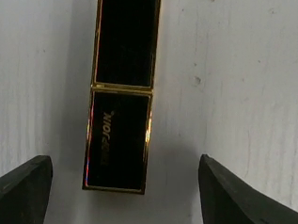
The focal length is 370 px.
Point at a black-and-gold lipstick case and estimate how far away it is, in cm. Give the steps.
Location: (120, 87)
Opposite edges: (91, 85), (152, 90)
Size in the image = sqrt((152 - 91)^2 + (90 - 85)^2) = 61 px
Physical size ≈ 2.1 cm
Distance = focal length * physical size / size in the image = 370 * 2.1 / 61 = 12.7 cm
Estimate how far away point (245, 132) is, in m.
0.153
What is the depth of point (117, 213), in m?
0.154
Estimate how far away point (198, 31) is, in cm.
15.1
